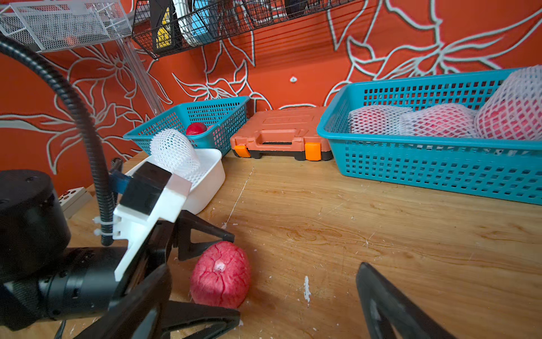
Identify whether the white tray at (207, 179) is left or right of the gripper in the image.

Left.

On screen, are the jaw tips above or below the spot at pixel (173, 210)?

Below.

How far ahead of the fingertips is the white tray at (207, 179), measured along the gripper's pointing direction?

Approximately 10.8 inches.

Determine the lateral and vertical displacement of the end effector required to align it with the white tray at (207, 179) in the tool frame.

4.8 inches to the left, 4.4 inches down.

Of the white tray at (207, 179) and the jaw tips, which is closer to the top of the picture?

The white tray at (207, 179).

